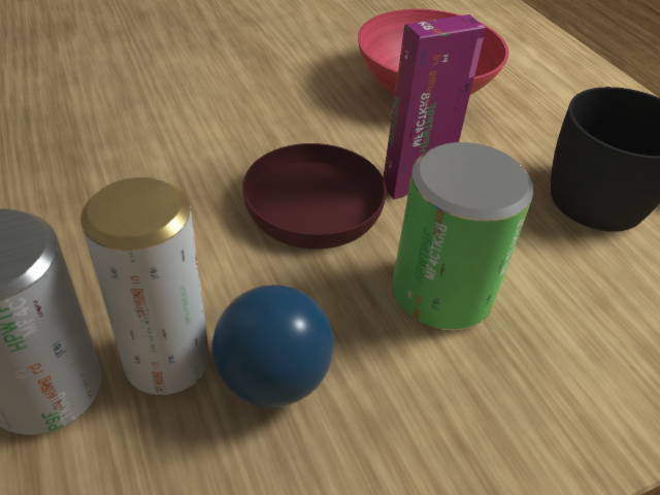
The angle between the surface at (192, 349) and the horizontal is 90°.
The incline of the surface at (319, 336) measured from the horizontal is 52°.
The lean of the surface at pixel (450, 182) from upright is 90°.
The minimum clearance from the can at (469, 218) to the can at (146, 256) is 5 in.
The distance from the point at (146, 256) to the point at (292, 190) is 9 in.
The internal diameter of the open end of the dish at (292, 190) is 4 in.
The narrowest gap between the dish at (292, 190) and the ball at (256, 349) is 3 in.
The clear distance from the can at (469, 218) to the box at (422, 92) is 3 in.
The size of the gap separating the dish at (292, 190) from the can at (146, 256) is 4 in.
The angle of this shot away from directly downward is 45°.
